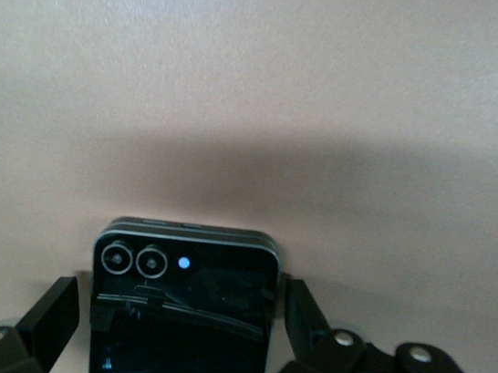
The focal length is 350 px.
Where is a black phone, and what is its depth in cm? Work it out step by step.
Pixel: (184, 292)
Opposite edges: (91, 295), (275, 304)
Span in pixels = √((275 − 91)² + (304 − 295)²) = 184 px
Physical span ≈ 7.1 cm
Depth = focal length × physical span ÷ span in pixels = 350 × 7.1 ÷ 184 = 13.5 cm
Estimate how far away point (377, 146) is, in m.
0.135
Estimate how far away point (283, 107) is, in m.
0.135
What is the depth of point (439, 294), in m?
0.144
